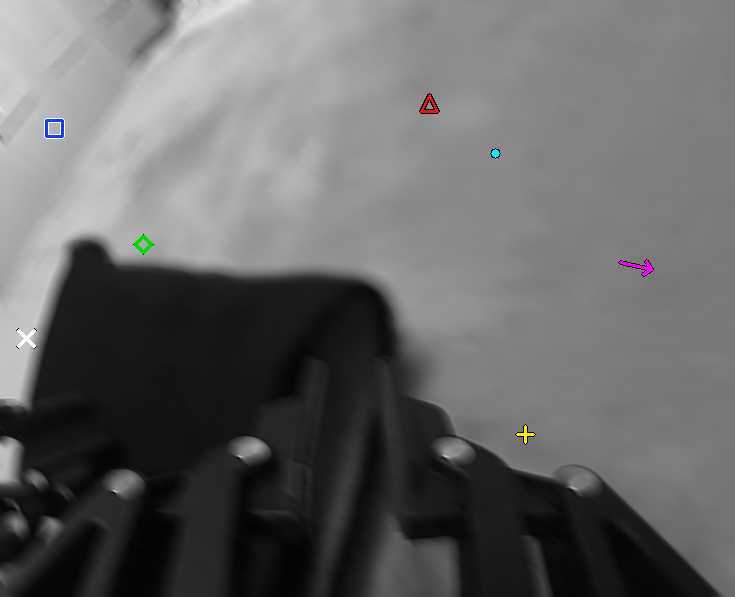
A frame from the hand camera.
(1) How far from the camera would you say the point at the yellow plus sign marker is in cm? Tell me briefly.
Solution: Roughly 16.2 cm.
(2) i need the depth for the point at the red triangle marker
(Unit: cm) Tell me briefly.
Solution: 29.5 cm from the camera.
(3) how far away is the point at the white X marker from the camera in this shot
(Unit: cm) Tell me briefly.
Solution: Estimated at 47.6 cm.
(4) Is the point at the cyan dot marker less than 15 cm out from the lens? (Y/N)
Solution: N
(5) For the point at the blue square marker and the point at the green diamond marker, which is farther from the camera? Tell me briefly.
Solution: The farther one is the point at the blue square marker.
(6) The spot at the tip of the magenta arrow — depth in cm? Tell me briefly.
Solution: Depth: 16.6 cm.
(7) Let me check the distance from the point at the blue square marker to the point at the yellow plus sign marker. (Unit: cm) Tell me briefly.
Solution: approx 183.1 cm
